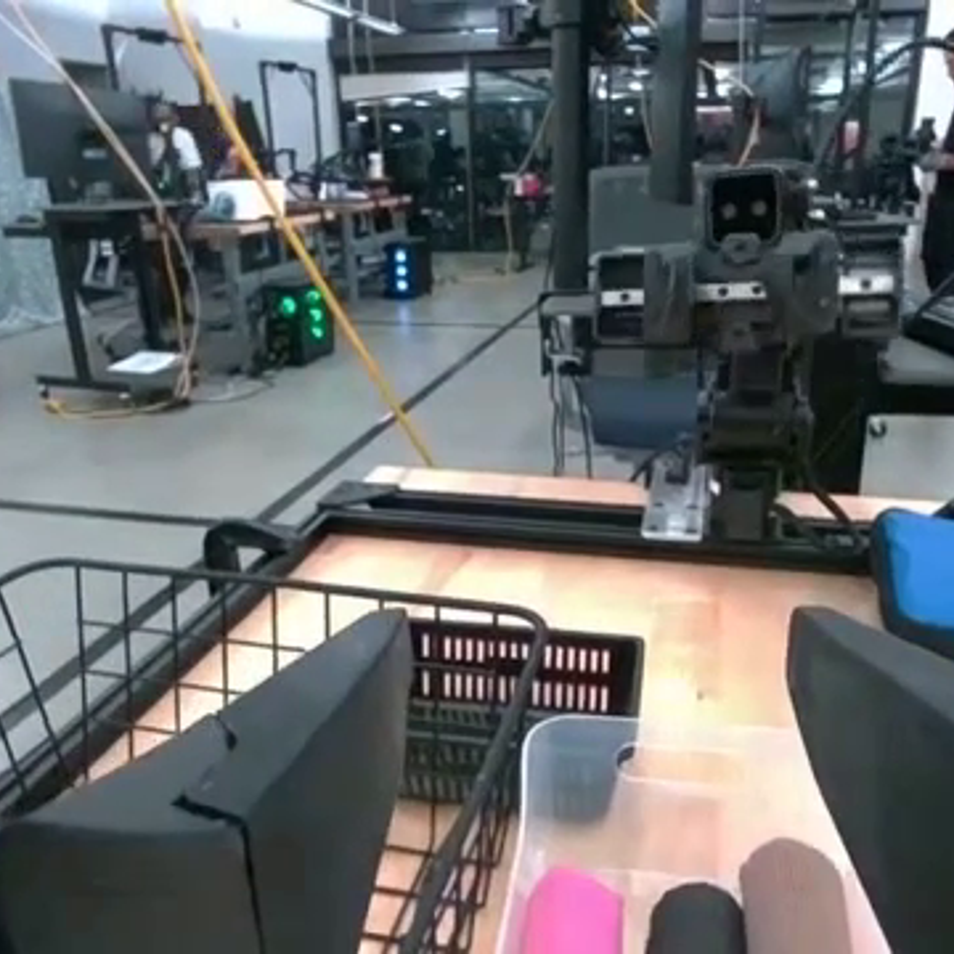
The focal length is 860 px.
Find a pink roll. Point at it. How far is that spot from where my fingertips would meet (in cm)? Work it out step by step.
Where the fingertips would meet: pixel (603, 636), depth: about 11.0 cm
Pink roll: pixel (573, 915), depth: about 32.3 cm
Forward = object depth - fingertip depth = 32.3 - 11.0 = 21.3 cm
Right of the fingertips: about 0.9 cm
Down from the fingertips: about 14.4 cm
Total distance = sqrt(forward^2 + right^2 + down^2) = sqrt(21.3^2 + 0.9^2 + 14.4^2) = 25.7 cm
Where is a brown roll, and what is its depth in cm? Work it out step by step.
Location: (791, 875)
Edge pixels: (743, 895), (844, 895)
Size in the image = 844 - 743 = 101 px
True size: about 3.8 cm
Depth = focal length * true size / size in the image = 860 * 3.8 / 101 = 32.4 cm
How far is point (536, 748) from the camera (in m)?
0.38
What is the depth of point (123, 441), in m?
3.60
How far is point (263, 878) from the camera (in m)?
0.06
